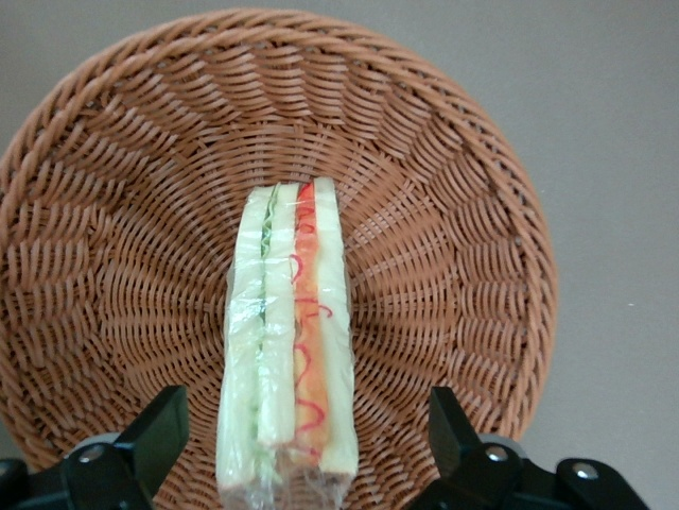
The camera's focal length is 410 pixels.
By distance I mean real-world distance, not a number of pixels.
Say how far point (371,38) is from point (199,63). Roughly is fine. 83 millimeters
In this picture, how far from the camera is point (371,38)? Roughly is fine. 187 millimeters
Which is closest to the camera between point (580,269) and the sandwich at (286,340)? The sandwich at (286,340)
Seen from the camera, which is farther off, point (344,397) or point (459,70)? Point (459,70)
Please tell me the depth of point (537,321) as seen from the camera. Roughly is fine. 203 millimeters
